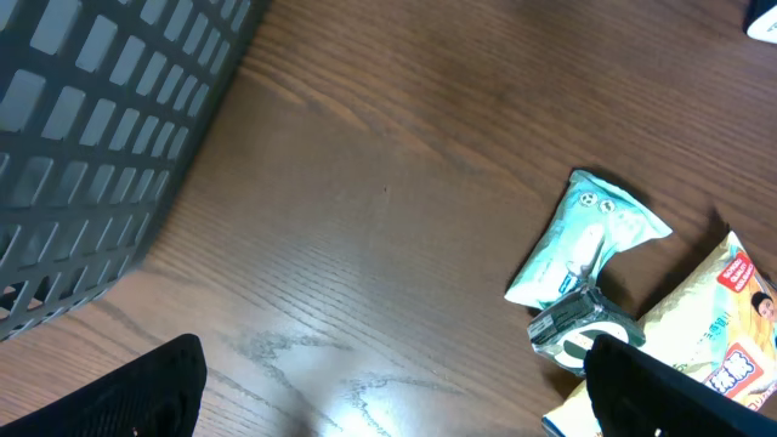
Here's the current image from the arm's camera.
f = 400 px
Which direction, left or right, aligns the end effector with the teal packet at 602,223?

Right.

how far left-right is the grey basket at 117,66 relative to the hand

Left by 13.4 centimeters.

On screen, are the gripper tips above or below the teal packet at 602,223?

Below.

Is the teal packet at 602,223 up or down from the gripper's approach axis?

Down.

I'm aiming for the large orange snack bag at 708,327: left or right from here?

Right.

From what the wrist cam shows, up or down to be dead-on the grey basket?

Up.

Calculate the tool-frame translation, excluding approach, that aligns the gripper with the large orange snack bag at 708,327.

Right by 23.6 centimeters and down by 12.7 centimeters.

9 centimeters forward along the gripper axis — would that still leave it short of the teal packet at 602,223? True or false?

True.

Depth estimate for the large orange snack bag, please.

29.0 centimeters.

